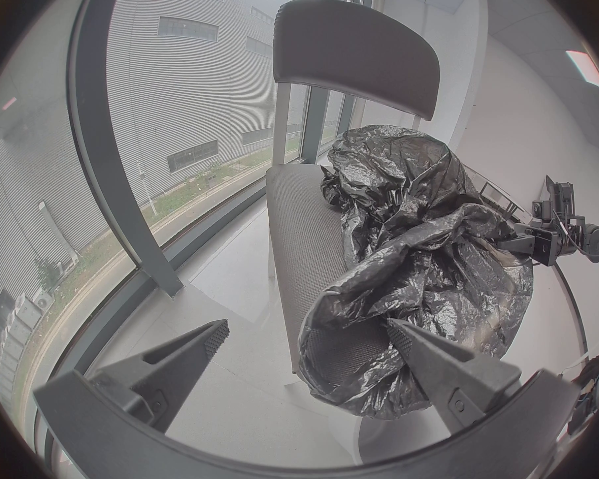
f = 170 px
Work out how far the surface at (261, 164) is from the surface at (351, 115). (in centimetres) 201.6 cm
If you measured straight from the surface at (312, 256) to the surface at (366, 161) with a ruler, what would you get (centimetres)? 12.3 cm
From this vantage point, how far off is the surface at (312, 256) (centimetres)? 15.3 cm
